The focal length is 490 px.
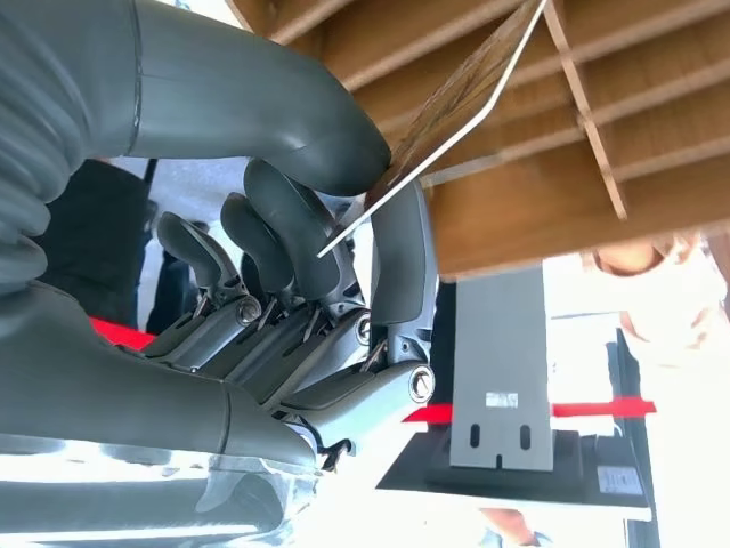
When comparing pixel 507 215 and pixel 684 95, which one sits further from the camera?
pixel 507 215

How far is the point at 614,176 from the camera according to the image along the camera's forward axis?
0.187m

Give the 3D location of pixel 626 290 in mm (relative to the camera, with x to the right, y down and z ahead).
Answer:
(291, 18, 534)

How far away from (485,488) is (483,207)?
869 mm

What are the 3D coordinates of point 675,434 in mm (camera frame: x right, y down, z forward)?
(411, 212, 629)

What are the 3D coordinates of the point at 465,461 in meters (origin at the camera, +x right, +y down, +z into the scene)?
(0.210, 0.390, 1.006)

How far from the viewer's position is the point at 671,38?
15.6 centimetres

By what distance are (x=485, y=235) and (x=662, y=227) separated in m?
0.075

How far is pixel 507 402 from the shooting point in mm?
1038

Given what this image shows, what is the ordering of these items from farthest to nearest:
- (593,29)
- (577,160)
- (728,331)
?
(728,331), (577,160), (593,29)

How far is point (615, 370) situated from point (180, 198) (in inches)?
122.16

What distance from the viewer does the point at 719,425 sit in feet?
1.924

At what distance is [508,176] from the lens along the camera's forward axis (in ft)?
0.762

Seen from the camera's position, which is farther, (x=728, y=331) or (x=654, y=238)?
(x=728, y=331)

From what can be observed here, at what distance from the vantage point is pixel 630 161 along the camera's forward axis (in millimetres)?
181

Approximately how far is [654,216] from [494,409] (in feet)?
3.024

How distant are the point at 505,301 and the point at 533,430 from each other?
0.292 meters

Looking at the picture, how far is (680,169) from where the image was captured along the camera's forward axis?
0.617 feet

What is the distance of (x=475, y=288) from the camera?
1.169 metres

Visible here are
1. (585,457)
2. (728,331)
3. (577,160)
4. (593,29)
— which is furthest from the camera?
(585,457)

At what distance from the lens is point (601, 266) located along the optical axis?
1.706 feet

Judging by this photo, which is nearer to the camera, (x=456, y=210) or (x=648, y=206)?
(x=648, y=206)

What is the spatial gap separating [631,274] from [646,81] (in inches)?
15.88
